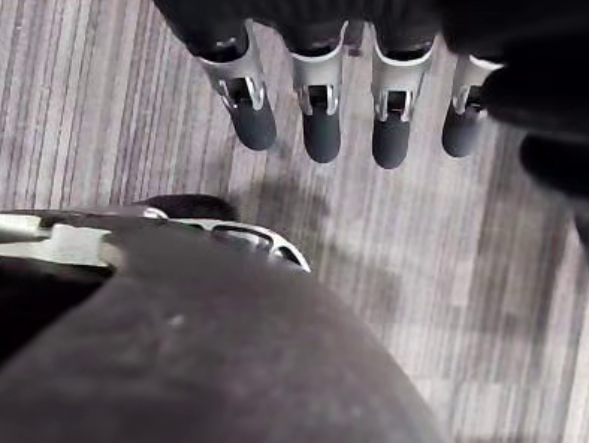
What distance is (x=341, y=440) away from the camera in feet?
0.241

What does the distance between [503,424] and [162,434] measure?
775mm

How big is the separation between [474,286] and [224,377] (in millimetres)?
669

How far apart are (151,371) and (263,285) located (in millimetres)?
44

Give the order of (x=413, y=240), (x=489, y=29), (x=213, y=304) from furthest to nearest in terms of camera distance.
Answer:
(x=413, y=240)
(x=213, y=304)
(x=489, y=29)

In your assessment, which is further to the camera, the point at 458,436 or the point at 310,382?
the point at 458,436

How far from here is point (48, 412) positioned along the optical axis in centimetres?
7.5

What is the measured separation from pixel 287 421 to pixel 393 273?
23.77 inches

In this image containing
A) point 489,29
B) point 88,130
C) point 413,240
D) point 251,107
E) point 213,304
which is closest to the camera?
point 489,29

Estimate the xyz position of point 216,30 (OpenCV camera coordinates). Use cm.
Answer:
(-1.6, -4.0, 10.7)

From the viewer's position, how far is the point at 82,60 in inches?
23.59

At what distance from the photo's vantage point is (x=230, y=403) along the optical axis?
3.14 inches

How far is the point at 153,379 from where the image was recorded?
8.4 cm

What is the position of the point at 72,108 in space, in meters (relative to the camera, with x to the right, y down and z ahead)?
(-0.250, -0.127, 0.597)

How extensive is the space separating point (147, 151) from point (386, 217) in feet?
1.061

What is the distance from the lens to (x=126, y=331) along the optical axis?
96 millimetres

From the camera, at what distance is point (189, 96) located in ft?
2.028

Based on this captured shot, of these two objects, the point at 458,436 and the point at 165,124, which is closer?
the point at 165,124

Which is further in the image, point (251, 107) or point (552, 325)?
point (552, 325)

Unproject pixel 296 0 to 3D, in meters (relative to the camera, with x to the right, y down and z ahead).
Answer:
(0.001, -0.039, 0.086)

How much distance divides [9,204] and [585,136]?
0.632 m

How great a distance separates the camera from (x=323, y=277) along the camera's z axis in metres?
0.642

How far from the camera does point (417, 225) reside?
66.7 cm
